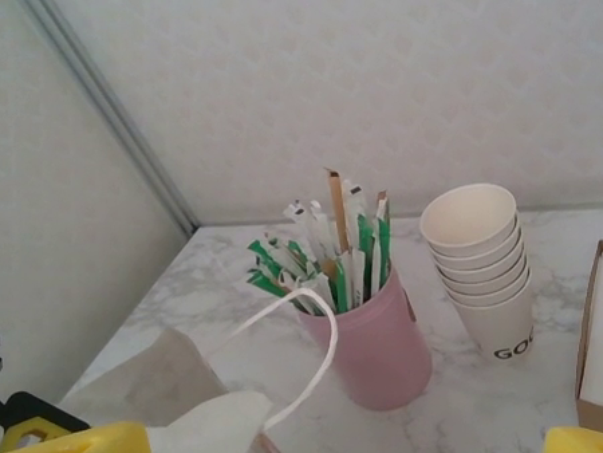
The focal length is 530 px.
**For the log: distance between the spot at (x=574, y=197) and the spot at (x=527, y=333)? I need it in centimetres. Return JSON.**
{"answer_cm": 28.0}

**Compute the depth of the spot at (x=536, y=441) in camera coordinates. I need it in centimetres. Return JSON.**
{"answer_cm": 47.3}

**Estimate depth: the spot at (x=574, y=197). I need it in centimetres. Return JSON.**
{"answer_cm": 71.1}

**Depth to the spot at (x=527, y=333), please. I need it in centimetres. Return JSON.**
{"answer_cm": 52.7}

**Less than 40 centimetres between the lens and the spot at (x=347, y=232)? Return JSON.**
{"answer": false}

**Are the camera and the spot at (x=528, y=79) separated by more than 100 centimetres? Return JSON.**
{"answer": false}

